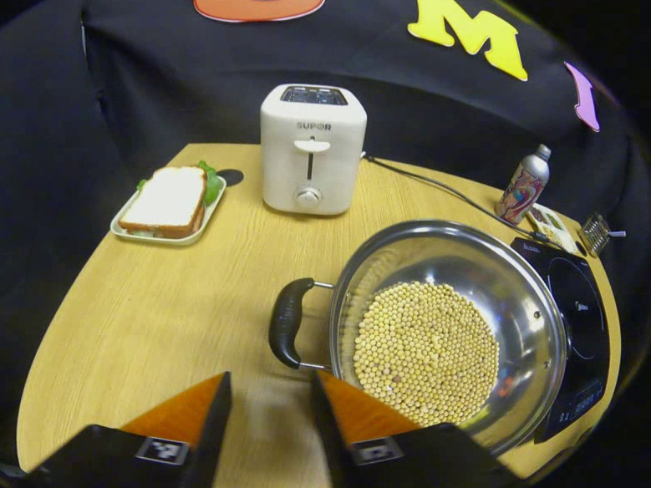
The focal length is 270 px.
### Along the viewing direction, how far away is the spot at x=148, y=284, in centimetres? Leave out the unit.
23.5

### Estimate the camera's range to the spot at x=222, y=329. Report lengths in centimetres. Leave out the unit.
21.9

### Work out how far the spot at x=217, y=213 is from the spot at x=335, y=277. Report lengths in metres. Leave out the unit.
0.182

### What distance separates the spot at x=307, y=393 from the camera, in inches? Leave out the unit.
7.5

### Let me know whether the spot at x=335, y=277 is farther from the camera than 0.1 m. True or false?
true

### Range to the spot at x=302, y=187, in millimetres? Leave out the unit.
305

